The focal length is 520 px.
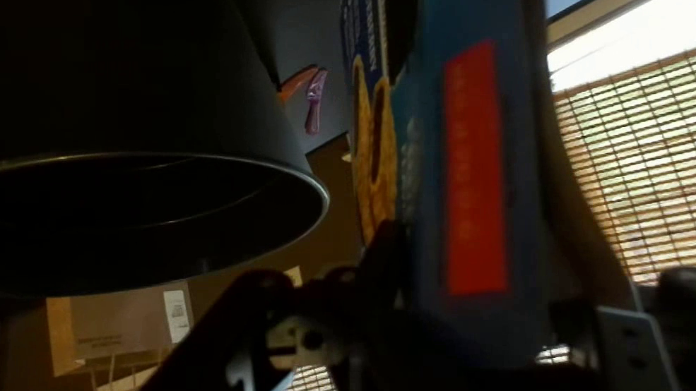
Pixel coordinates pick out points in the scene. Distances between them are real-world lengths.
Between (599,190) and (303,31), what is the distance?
2.763 ft

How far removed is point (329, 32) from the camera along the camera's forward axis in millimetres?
619

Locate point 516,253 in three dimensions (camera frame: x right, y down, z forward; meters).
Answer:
(0.033, 0.011, 0.102)

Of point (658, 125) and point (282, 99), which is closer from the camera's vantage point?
point (282, 99)

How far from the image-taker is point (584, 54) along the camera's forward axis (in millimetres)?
1149

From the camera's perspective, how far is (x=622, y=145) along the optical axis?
1126mm

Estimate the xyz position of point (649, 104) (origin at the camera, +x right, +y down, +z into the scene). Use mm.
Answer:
(637, -195, 1095)

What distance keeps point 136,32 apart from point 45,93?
0.065 metres

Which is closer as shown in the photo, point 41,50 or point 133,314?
point 41,50

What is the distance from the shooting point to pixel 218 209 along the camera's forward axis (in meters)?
0.481

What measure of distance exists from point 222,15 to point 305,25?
23.7cm

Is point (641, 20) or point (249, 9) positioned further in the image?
point (641, 20)

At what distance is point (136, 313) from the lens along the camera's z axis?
2.972ft

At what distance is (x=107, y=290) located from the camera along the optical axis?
438 mm

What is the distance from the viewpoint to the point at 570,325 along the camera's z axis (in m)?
0.102

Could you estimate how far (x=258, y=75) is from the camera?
35.3 centimetres

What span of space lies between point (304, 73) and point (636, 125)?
79.9cm
